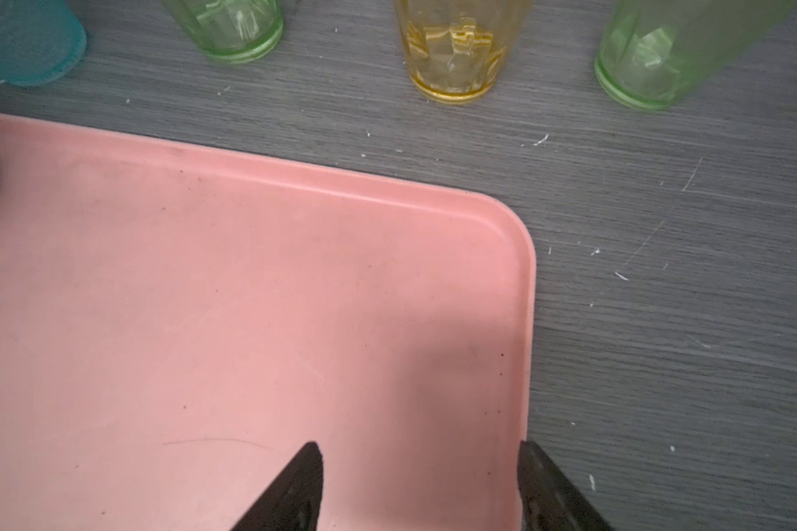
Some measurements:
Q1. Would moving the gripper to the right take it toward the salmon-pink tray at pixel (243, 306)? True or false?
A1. False.

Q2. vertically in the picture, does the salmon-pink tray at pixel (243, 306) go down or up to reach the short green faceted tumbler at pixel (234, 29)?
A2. Up.

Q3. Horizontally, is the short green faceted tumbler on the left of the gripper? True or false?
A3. True.

